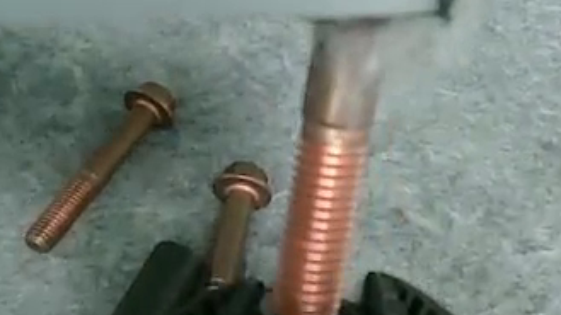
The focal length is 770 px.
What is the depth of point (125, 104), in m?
0.289
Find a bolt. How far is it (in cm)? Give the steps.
Location: (150, 106)
Opposite edges: (24, 237), (166, 90)
Apparent size = √((166 - 24)² + (237 - 90)²) = 204 px
Physical size ≈ 7.3 cm
Depth = focal length × physical size / apparent size = 770 × 7.3 / 204 = 27.6 cm
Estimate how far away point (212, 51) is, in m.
0.320
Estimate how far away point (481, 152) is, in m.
0.304
